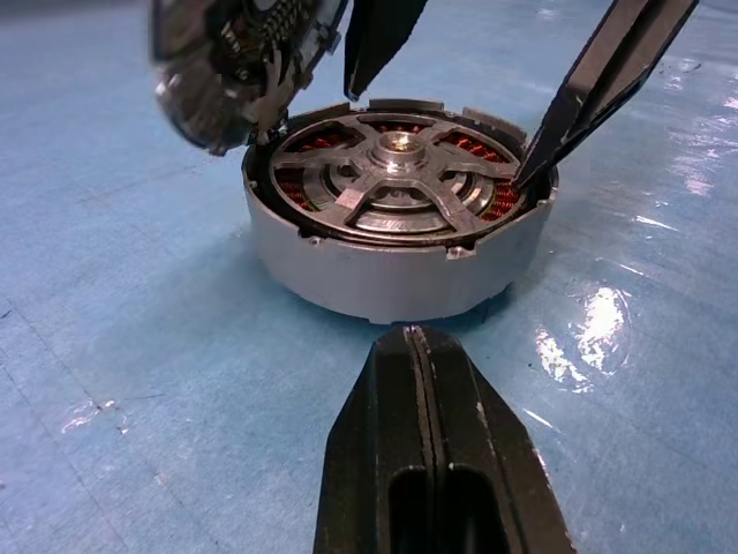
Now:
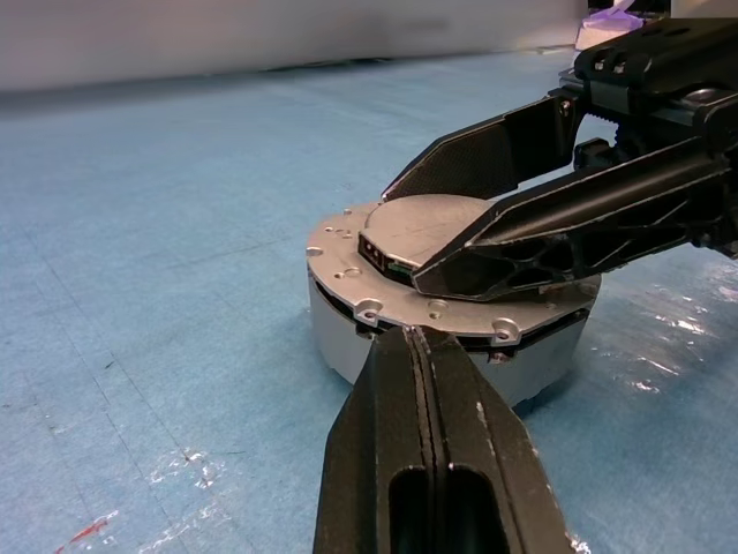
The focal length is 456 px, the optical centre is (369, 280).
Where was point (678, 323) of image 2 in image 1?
[637, 218]
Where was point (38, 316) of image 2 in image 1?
out of view
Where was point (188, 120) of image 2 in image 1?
[98, 39]
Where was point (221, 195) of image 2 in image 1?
[137, 119]
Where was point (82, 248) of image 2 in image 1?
out of view
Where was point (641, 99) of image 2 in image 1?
moved
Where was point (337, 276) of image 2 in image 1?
moved
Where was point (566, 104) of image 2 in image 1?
out of view
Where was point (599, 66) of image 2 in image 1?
moved
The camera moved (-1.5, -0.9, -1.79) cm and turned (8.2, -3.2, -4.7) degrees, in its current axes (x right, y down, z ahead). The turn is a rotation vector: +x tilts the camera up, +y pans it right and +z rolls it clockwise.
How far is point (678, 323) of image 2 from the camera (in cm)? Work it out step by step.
Same point in image 1: (637, 218)
Lens distortion: small
Corrected for the turn = (637, 218) rotated by (-8.2, 3.2, 4.7) degrees = (672, 306)
Shift in y = 306 − 323 = -17 px
Pixels from centre = 306 − 280 = 26 px
Depth = (focal length × move down − pixels from centre × move ahead) / shift = (456 × (-0.9) − 26 × (-1.79)) / (-17) = (-410.4 − (-46.54)) / (-17) = -363.86 / (-17) = 21.4 cm
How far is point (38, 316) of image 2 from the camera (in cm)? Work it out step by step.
Same point in image 1: out of view, so can't triangulate
Depth by eye ≈ 18.8 cm
